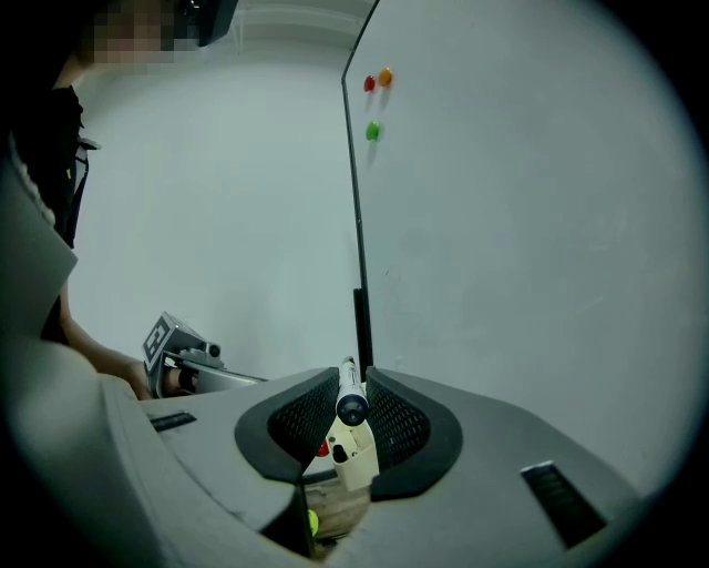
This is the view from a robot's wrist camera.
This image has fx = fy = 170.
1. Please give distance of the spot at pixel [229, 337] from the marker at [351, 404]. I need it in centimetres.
Approximately 68 centimetres.
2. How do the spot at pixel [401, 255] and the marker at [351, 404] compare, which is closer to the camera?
The marker at [351, 404].
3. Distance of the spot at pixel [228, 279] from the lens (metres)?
Approximately 0.55 metres.
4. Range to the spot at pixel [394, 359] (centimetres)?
Approximately 19 centimetres.
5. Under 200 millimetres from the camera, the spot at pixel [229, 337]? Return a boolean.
False
